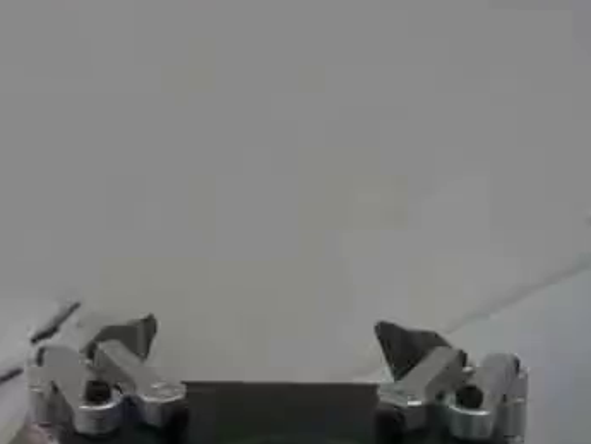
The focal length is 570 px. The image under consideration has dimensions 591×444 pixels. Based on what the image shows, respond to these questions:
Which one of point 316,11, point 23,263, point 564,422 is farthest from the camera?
point 23,263

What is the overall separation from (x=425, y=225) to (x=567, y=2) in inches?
10.47

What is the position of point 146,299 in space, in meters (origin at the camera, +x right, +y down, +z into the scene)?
(-0.179, 0.092, 0.669)

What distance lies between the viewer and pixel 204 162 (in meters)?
0.63

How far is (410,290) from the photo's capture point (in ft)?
2.17

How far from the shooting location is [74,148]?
0.63 m

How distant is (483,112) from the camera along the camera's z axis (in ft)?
2.01

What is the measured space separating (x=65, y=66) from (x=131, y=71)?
0.08m

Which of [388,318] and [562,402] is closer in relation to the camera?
[562,402]

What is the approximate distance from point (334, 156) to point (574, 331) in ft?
0.94

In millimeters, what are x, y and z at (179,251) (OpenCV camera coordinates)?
(-137, 34, 655)

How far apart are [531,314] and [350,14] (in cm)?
36.5

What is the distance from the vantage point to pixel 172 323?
2.219ft

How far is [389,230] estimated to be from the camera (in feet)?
2.12

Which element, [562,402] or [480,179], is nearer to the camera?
[562,402]

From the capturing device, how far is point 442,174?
0.63m

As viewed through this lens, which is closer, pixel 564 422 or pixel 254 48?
pixel 564 422

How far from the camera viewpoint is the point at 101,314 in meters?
0.67

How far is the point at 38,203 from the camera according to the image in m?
0.64

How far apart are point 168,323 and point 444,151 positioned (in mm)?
373

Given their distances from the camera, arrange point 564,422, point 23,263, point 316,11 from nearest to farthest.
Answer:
point 564,422
point 316,11
point 23,263

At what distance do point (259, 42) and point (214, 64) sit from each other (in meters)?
0.05

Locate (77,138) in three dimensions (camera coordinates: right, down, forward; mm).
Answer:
(-250, -96, 623)
